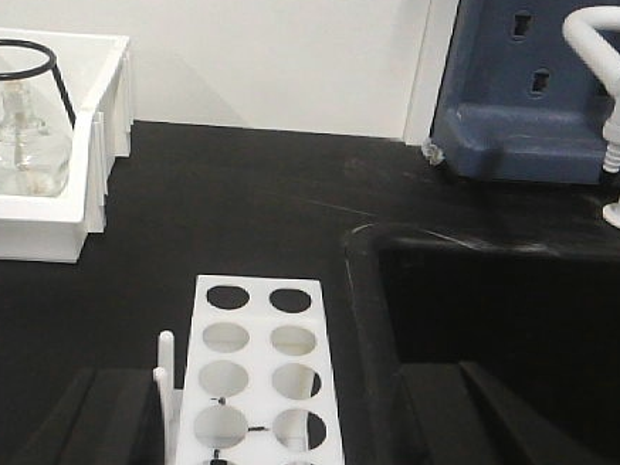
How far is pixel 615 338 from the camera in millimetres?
673

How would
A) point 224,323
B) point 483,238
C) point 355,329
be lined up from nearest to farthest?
point 224,323
point 355,329
point 483,238

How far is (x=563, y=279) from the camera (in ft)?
2.089

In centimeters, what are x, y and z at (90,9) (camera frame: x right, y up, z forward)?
(-22.3, 22.7, 70.3)

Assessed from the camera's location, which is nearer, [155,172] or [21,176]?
[21,176]

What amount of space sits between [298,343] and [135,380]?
245 mm

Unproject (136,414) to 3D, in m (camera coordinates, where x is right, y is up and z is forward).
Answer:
(-0.025, -0.027, 0.102)

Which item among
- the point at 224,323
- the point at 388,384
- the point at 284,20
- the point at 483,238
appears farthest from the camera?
the point at 284,20

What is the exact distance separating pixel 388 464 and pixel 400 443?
32.2cm

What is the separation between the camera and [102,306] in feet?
1.647

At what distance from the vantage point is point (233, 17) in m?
0.714

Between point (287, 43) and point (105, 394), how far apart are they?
0.663 metres

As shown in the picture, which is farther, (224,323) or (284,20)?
(284,20)

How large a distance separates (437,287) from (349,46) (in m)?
0.274

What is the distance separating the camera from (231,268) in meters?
0.557

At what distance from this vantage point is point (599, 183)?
701 millimetres

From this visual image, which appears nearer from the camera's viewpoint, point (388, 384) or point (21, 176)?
point (388, 384)

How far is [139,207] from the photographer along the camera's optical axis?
0.618 metres

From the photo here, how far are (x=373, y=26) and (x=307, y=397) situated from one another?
496 millimetres

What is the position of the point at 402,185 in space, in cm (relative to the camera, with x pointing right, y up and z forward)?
(9.2, 4.7, 70.3)

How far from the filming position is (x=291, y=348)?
1.154 ft

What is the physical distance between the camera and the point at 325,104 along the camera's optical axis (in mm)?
771

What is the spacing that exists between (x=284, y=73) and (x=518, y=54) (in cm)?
23.8
